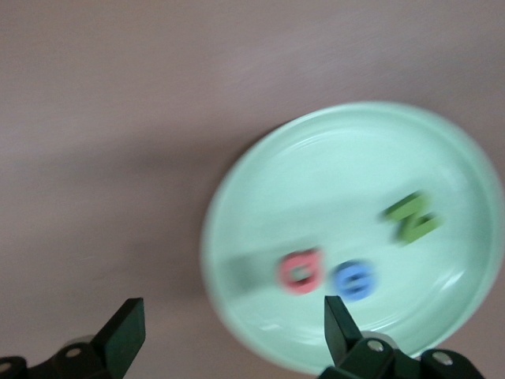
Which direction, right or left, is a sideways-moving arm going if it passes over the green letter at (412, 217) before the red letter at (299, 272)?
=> left
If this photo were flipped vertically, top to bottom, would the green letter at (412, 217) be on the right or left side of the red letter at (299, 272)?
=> right
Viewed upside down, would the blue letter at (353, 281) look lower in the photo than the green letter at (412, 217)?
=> no
